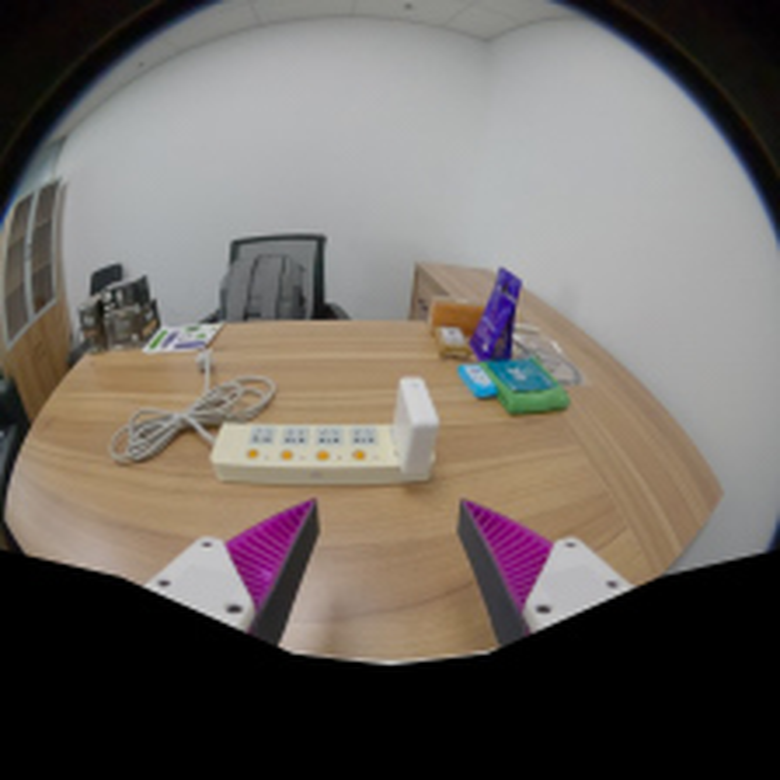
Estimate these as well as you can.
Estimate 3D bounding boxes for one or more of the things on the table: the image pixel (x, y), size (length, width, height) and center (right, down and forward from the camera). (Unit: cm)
1. white power strip: [402, 450], [24.7, 8.0, 11.3], [-8.3, 5.1, 32.2] cm

